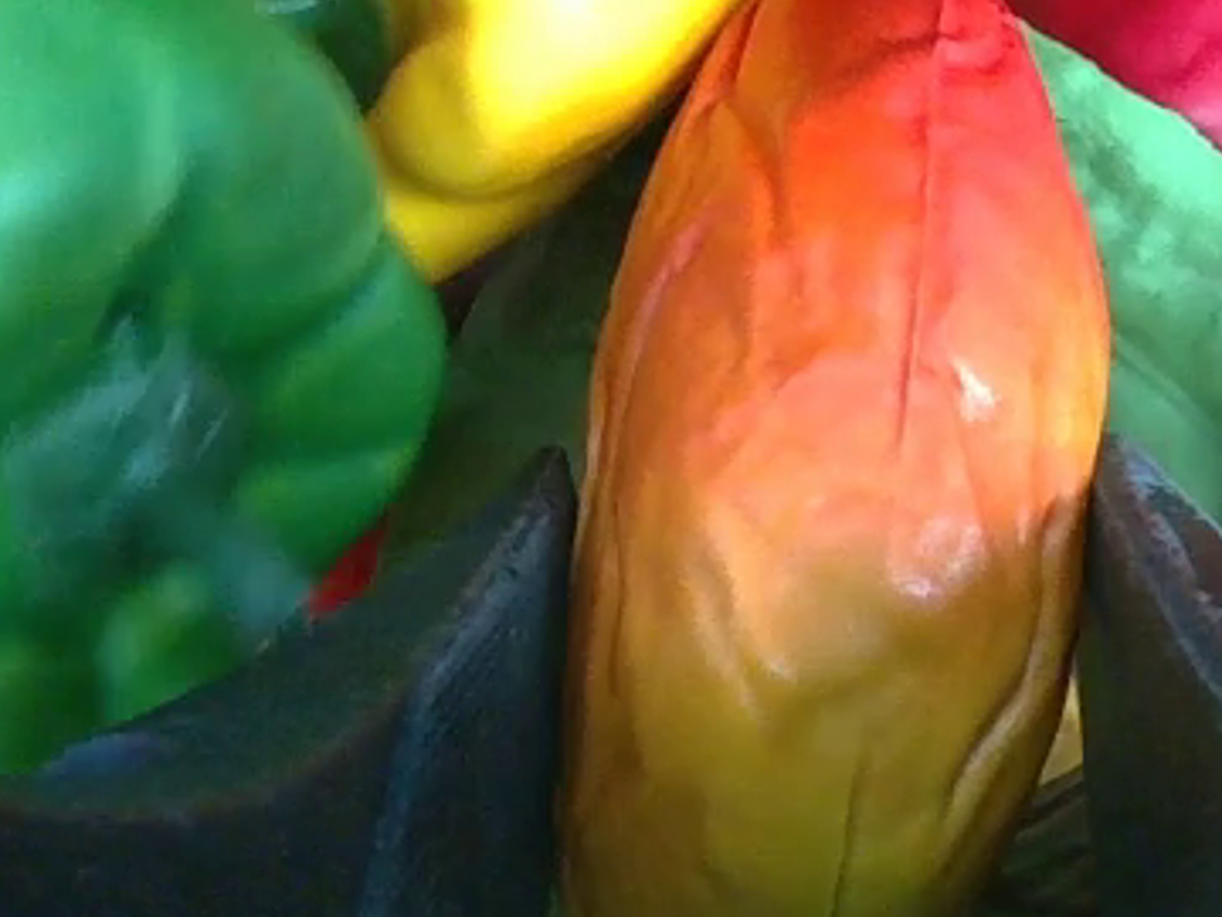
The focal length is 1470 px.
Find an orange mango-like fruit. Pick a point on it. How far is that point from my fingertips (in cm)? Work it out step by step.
Where the fingertips would meet: at (835, 476), depth ≈ 14.9 cm
Orange mango-like fruit: at (833, 222), depth ≈ 12.7 cm
Forward = object depth - fingertip depth = 12.7 - 14.9 = -2.2 cm
Right of the fingertips ≈ 0.0 cm
Down from the fingertips ≈ -2.5 cm
Straight-line distance = sqrt(forward^2 + right^2 + down^2) = sqrt((-2.2)^2 + 0.0^2 + (-2.5)^2) = 3.3 cm
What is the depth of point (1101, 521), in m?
0.124
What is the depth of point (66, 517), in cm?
10.8
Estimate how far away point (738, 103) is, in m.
0.140
